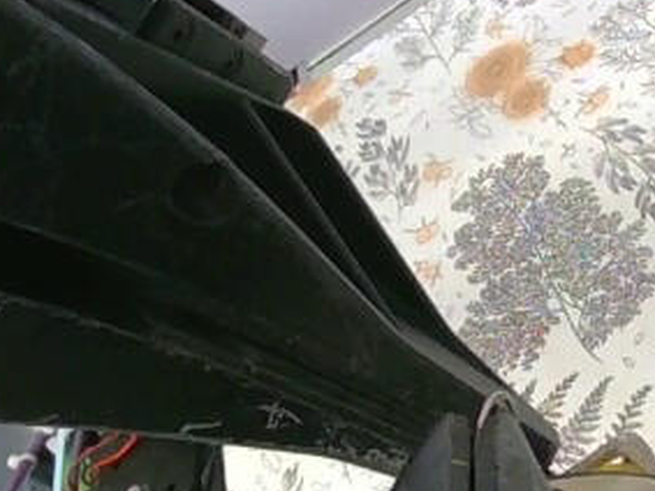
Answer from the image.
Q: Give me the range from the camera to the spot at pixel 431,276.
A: 53.3 cm
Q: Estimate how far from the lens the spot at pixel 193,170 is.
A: 13.0 cm
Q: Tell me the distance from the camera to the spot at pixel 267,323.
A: 14.0 cm
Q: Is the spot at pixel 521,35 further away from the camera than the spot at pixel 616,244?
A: yep
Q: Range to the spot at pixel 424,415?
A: 15.5 cm
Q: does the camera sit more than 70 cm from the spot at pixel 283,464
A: nope
